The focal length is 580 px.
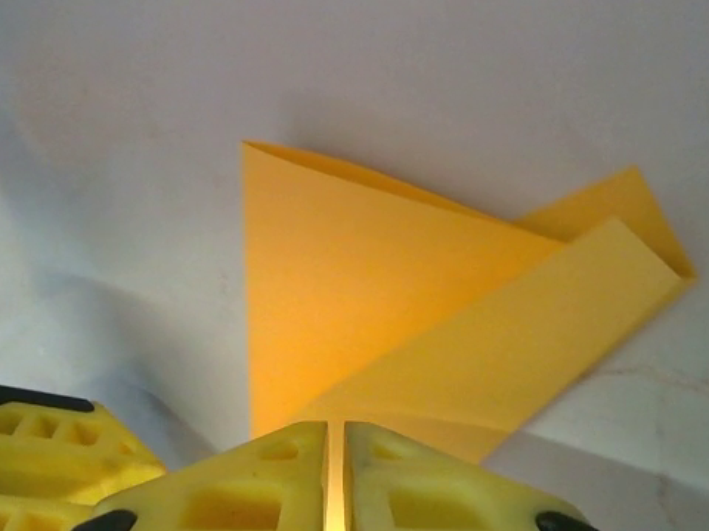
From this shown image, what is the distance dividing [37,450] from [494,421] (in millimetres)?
135

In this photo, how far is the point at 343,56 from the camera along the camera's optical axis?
0.348 ft

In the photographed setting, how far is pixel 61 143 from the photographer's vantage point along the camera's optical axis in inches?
7.89

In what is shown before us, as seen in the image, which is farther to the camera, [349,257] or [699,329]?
[349,257]

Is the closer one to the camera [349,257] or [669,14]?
[669,14]

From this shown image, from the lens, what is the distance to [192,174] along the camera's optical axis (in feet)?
0.50

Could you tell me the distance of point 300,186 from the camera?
0.406 ft

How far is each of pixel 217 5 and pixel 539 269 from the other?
0.288 feet

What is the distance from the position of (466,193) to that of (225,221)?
0.237 feet

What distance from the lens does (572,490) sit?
0.11 meters

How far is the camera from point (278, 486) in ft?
0.23

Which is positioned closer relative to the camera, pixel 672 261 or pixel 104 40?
pixel 672 261

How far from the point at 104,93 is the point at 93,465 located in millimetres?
111

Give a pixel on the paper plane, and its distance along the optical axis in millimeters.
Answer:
[362,286], 122 millimeters

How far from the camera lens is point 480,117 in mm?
93

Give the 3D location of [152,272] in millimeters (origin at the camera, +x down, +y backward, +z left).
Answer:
(2, -186, 65)

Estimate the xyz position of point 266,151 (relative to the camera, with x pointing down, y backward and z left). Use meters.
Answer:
(-0.025, -0.126, 0.019)

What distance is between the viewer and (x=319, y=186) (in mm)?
120
